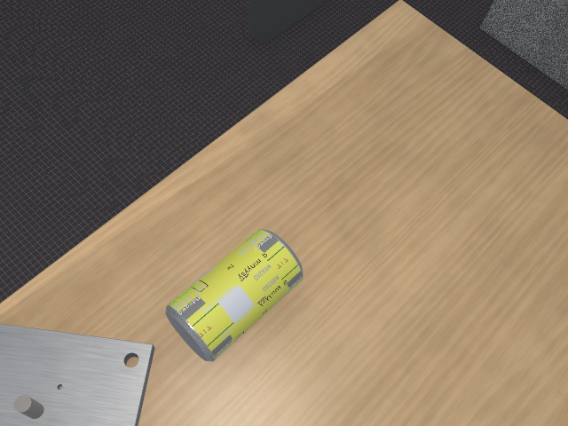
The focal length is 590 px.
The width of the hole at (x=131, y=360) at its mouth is 0.5in.
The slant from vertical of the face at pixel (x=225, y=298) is 80°.
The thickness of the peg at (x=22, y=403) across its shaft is 0.5in.
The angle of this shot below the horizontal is 62°.
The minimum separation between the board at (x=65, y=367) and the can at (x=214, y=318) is 1.0in.
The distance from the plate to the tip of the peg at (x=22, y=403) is 1.5in.
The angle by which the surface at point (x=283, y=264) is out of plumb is 60°.
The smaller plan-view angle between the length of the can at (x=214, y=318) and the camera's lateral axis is 45°.
